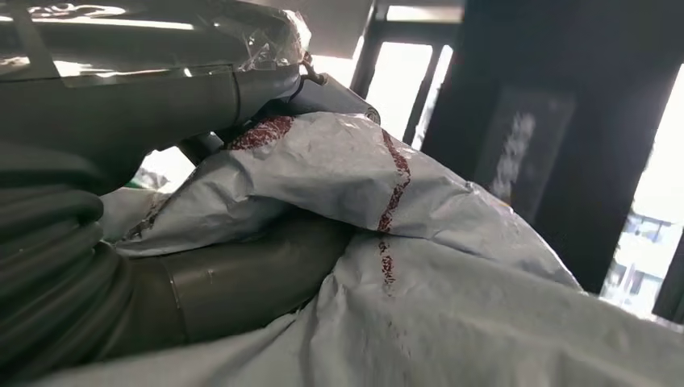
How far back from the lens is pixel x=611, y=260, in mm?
The depth is 232 mm.
